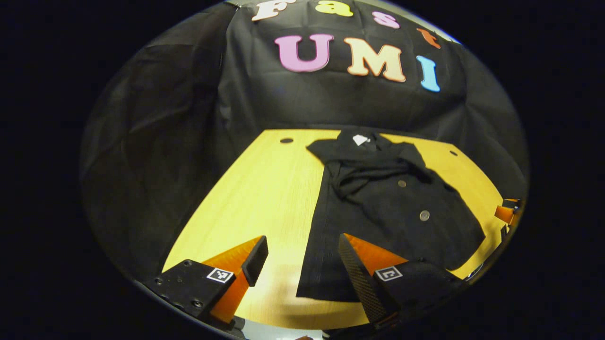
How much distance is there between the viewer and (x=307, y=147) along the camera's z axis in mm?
456

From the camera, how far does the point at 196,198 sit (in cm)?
50.6

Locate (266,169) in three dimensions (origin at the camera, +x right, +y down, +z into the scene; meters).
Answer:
(-0.094, -0.007, 0.386)

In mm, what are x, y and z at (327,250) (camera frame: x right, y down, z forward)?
(37, 129, 187)

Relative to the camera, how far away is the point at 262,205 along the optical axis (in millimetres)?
277

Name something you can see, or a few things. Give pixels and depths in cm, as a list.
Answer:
- black buttoned shirt [392, 208]: 23.2 cm
- small white tag [360, 139]: 48.6 cm
- yellow wooden table [264, 189]: 31.8 cm

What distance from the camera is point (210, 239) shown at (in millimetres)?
203

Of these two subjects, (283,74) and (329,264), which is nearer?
(329,264)

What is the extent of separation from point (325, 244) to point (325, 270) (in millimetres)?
48

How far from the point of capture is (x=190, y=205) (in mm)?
464

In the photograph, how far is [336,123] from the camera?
76.7 cm

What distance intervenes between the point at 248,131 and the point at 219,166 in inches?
11.62

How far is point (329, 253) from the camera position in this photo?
18.1 cm

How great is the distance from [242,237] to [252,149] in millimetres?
359

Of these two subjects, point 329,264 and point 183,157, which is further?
point 183,157

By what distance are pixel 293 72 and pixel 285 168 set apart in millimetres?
597

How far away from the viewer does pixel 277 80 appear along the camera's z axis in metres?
0.634

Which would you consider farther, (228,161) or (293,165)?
(228,161)
